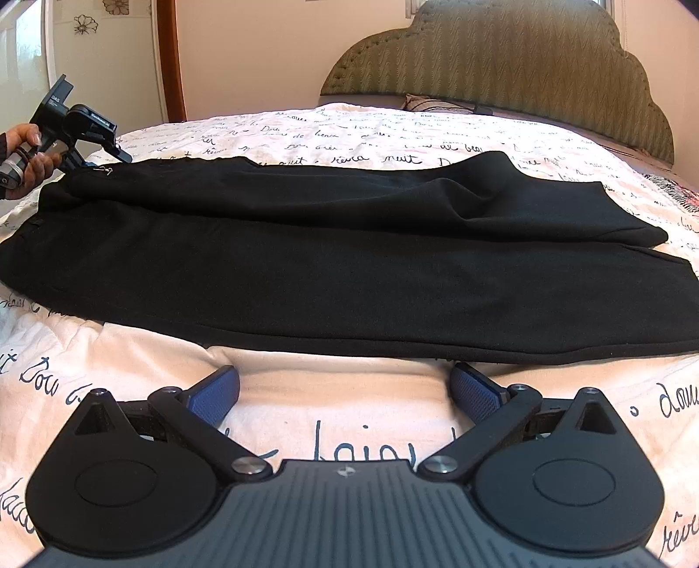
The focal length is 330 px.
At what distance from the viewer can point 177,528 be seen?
0.04m

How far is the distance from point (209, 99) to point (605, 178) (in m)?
1.67

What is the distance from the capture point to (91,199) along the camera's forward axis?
300mm

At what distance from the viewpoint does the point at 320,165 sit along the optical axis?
34.2cm

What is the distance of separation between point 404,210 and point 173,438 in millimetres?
196

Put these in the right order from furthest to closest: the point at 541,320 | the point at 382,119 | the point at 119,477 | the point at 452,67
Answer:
the point at 452,67
the point at 382,119
the point at 541,320
the point at 119,477

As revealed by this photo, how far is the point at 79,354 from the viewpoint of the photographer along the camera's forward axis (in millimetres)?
139

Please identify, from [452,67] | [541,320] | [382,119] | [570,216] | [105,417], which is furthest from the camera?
[452,67]

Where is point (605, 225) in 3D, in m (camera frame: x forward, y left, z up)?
(0.219, -0.230, 0.062)

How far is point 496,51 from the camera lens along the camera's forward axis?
103.7cm

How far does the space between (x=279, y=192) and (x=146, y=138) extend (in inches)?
22.19

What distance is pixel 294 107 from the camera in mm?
1349

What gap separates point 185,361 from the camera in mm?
138

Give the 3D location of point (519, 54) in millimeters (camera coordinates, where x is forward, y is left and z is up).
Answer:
(1024, -777, 1088)

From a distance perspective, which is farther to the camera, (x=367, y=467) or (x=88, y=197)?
(x=88, y=197)

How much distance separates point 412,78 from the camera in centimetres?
118.2

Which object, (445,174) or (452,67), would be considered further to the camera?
(452,67)

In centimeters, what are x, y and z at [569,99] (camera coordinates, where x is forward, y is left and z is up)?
(110.7, -108.9, 96.0)

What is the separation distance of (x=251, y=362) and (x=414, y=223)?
0.468 ft

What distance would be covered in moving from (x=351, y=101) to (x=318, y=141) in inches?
43.31

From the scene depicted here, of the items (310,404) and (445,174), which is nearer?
(310,404)

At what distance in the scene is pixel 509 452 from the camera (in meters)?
0.06

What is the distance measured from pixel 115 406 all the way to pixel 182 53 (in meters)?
1.82
